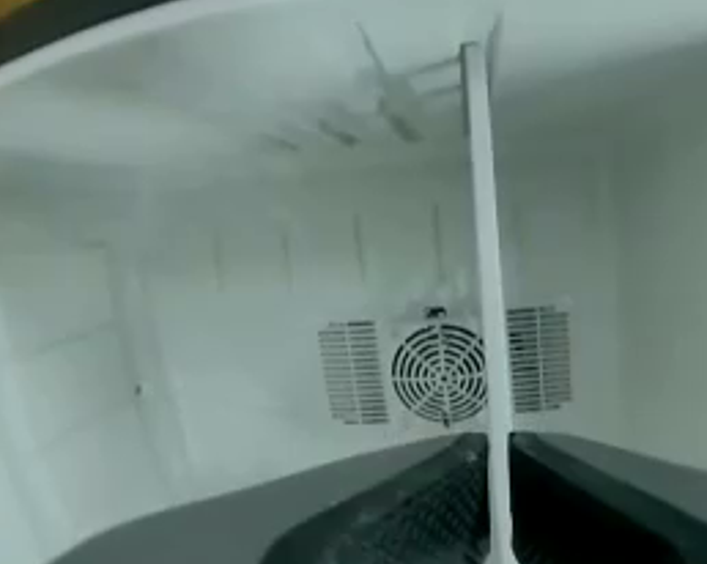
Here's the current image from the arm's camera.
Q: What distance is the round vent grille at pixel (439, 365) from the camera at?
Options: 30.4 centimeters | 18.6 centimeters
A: 30.4 centimeters
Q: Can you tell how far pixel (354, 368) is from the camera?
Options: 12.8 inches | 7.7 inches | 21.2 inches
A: 12.8 inches
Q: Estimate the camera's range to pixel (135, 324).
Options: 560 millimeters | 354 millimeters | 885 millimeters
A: 354 millimeters
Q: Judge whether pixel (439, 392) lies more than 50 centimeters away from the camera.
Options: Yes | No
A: No
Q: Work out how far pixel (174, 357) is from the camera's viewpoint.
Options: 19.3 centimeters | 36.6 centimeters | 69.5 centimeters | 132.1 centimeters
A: 36.6 centimeters
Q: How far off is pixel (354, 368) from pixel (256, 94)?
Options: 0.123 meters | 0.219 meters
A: 0.219 meters
